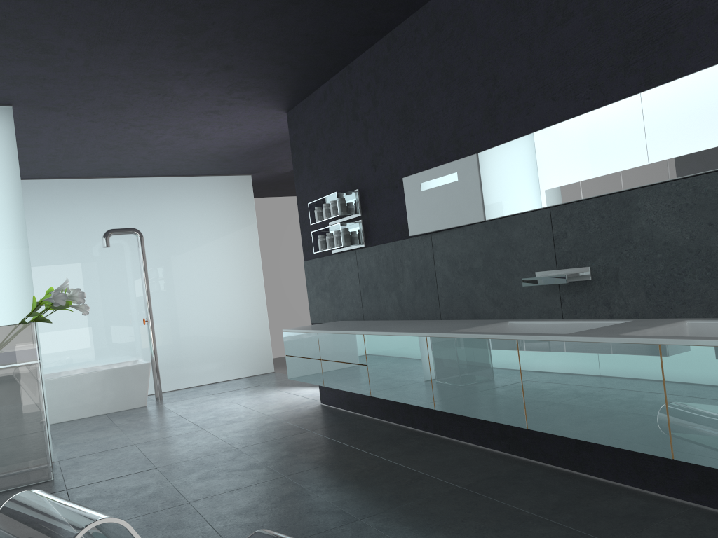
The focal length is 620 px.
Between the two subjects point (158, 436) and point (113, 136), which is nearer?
point (158, 436)

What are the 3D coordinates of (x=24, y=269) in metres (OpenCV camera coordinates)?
(-3.50, -0.14, 6.51)

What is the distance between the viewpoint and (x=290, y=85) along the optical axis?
275 inches

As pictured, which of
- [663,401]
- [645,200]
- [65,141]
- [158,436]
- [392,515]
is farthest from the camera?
[65,141]

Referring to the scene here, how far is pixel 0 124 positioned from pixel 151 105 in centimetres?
155

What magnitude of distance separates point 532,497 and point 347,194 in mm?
3670

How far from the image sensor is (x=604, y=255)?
3.93 m

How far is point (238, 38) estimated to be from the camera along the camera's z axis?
5539 mm

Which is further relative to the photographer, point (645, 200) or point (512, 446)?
point (512, 446)

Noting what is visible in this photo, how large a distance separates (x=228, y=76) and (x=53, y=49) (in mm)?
1698

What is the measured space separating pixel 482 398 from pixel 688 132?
76.5 inches

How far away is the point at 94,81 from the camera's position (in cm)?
615

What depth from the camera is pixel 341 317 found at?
722 centimetres

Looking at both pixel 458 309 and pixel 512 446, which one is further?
pixel 458 309

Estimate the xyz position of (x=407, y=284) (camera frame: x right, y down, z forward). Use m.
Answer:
(0.46, 0.01, 5.94)

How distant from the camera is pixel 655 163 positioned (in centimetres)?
354

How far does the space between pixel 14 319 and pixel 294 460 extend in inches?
132

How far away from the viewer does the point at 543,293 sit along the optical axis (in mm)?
4414

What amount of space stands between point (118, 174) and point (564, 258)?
846cm

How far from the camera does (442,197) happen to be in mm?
5225

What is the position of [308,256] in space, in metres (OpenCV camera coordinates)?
(-0.64, -0.34, 7.89)

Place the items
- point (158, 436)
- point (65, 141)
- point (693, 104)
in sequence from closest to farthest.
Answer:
point (693, 104)
point (158, 436)
point (65, 141)

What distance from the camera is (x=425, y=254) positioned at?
562 centimetres
